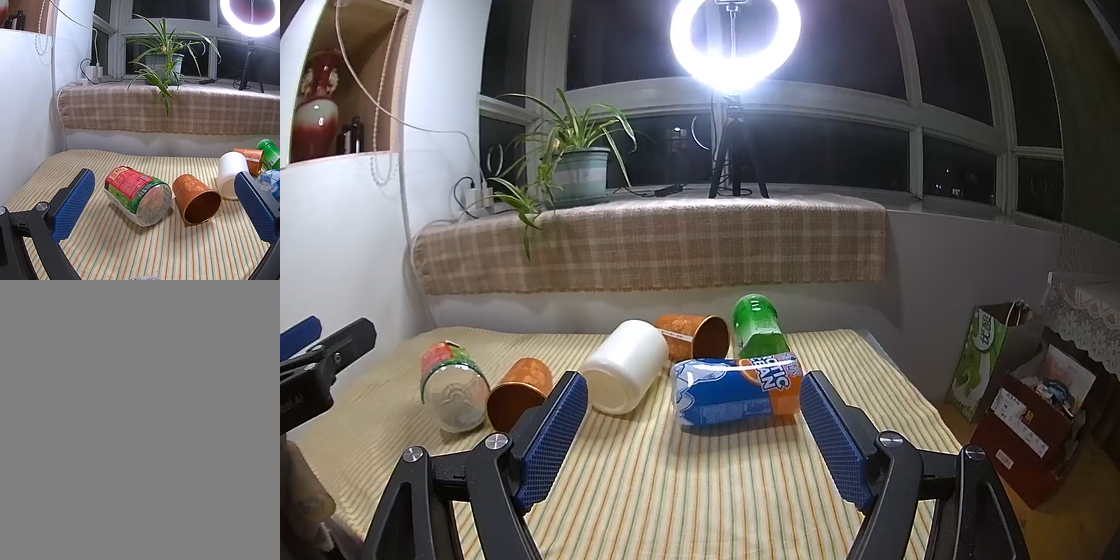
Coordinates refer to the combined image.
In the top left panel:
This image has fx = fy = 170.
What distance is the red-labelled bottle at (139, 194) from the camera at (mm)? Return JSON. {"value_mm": 238}
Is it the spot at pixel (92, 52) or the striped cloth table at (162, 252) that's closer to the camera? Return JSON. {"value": "striped cloth table at (162, 252)"}
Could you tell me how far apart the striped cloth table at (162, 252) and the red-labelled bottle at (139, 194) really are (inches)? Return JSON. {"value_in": 4.0}
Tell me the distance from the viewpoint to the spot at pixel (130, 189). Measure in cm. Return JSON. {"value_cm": 25.1}
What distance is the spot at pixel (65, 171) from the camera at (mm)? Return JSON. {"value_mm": 420}
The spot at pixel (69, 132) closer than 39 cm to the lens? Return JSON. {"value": false}
